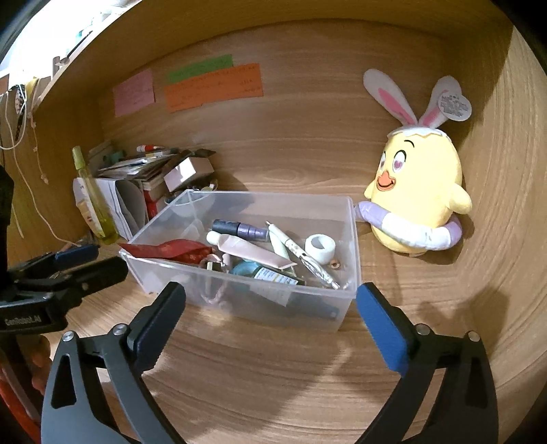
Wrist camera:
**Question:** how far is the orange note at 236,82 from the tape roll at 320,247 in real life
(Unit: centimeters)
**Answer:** 31.0cm.

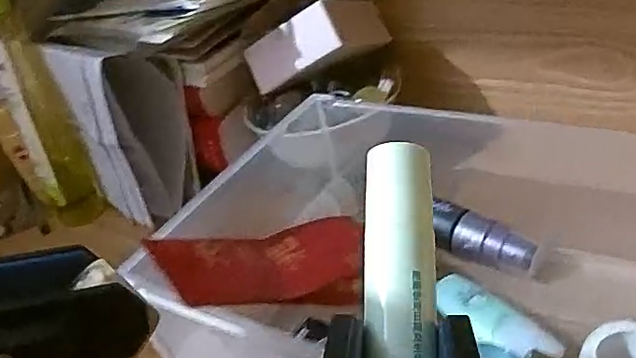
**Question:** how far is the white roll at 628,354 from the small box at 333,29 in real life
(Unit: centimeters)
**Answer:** 24.6cm.

